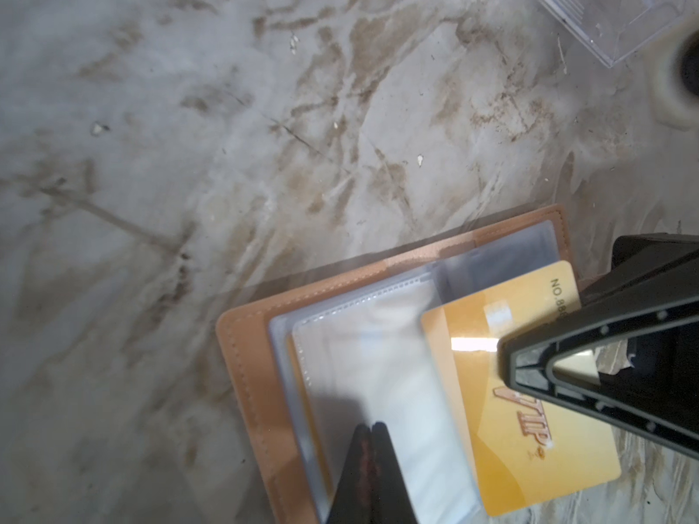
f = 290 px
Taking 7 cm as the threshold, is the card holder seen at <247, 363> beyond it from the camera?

Yes

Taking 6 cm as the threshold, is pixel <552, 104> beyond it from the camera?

Yes

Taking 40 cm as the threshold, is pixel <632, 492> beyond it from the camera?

No

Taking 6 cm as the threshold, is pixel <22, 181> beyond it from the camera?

Yes

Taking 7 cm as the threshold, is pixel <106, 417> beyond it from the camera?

Yes

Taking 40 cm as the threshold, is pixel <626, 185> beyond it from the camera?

No

